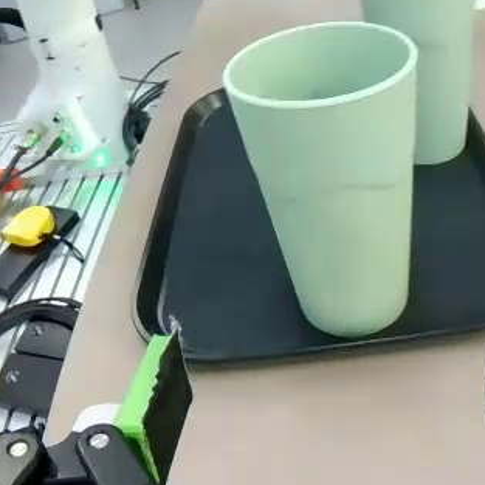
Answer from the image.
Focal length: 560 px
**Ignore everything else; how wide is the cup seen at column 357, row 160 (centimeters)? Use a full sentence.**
The width of the cup seen at column 357, row 160 is 7.2 cm.

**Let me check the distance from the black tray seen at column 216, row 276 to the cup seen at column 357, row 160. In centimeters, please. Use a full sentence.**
The actual distance between the black tray seen at column 216, row 276 and the cup seen at column 357, row 160 is close to 17.9 cm.

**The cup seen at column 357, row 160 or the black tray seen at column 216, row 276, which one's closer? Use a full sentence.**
Checking the black tray seen at column 216, row 276 against the cup seen at column 357, row 160, the one with less depth is the cup.

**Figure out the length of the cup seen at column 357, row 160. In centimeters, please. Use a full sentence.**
The span of the cup seen at column 357, row 160 along its longest direction is 16.5 cm.

